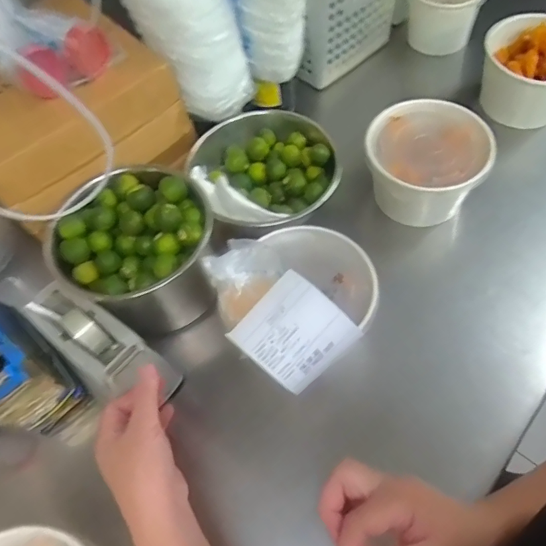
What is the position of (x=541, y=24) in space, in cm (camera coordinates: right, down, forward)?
(34.7, -31.9, 56.4)

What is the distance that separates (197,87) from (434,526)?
461 mm

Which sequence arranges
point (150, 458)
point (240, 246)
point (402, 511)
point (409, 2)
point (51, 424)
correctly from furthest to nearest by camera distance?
point (409, 2)
point (51, 424)
point (240, 246)
point (150, 458)
point (402, 511)

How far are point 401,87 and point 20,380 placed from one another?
2.290 feet

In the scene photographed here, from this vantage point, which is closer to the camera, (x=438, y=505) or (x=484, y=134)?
(x=438, y=505)

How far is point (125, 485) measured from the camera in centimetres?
32.8

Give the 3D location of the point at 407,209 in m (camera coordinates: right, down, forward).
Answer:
(0.160, -0.073, 0.518)

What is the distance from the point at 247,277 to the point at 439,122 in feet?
0.988

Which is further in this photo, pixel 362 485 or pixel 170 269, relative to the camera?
pixel 170 269

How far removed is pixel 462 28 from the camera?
636 millimetres

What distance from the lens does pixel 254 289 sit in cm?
38.7

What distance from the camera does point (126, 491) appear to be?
327mm

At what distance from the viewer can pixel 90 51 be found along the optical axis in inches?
17.85

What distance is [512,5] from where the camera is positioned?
1.094 metres

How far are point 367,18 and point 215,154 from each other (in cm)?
28.8

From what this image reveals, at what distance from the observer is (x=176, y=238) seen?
43.6 centimetres

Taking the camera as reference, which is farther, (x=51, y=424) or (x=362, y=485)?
(x=51, y=424)

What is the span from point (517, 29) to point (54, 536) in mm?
756

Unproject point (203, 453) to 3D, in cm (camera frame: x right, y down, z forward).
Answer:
(-7.1, 19.0, 46.7)

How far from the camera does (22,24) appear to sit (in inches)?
17.23

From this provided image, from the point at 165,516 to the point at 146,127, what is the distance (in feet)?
1.303

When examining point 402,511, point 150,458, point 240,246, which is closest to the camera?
point 402,511

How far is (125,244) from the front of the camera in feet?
1.517
